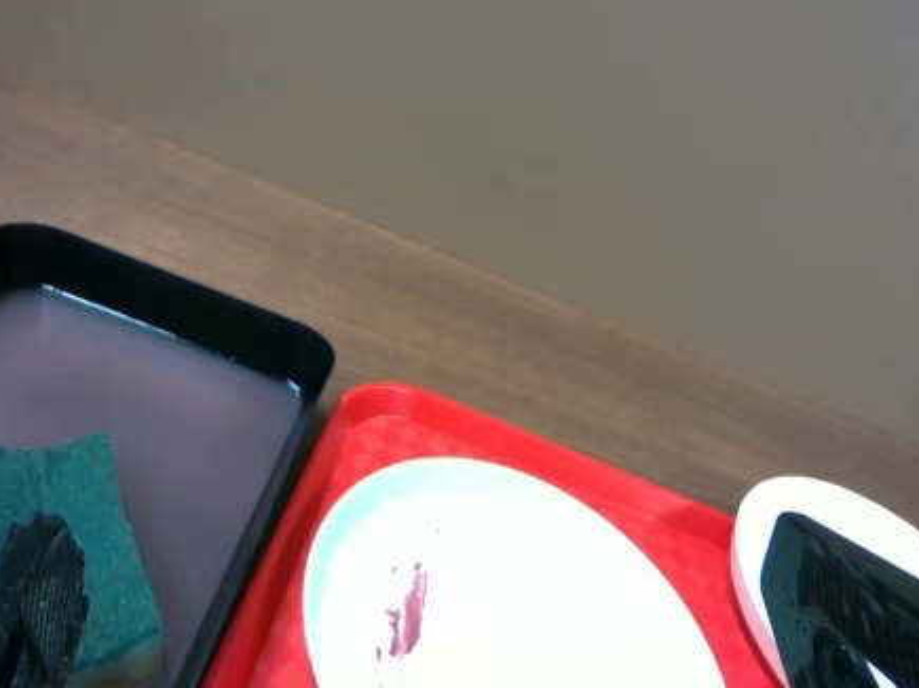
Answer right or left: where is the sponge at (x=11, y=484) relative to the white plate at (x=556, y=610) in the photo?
left
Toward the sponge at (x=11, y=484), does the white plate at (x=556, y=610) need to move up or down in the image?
up
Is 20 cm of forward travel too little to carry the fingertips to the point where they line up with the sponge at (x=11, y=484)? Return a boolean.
false
